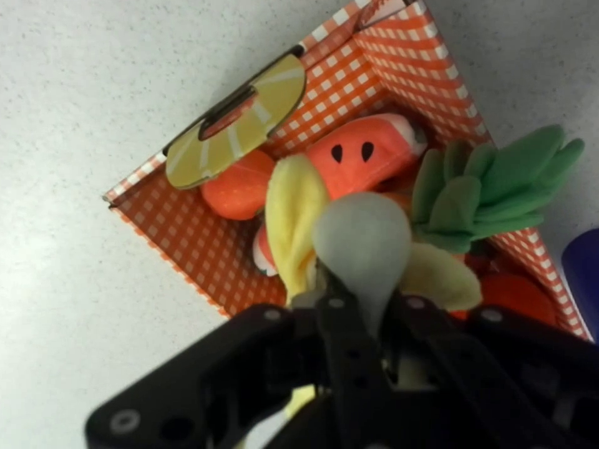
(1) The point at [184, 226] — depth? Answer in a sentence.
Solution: It's 11.0 inches away.
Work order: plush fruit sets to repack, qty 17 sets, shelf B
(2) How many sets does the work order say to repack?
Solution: The work order says to repack 17 sets.
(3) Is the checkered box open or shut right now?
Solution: The checkered box is open.
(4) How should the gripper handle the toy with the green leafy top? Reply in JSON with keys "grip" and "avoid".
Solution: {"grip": "gentle, around the soft body", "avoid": "tugging on the leaves"}
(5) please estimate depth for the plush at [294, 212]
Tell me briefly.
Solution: Estimated at 7.1 inches.
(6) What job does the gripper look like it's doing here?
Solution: It seems to be picking soft toy fruit out of a container or placing it in.
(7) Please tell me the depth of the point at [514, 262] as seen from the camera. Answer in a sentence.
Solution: Its depth is about 12.1 inches.
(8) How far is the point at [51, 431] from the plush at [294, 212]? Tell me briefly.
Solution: Straight line: 20.6 inches.
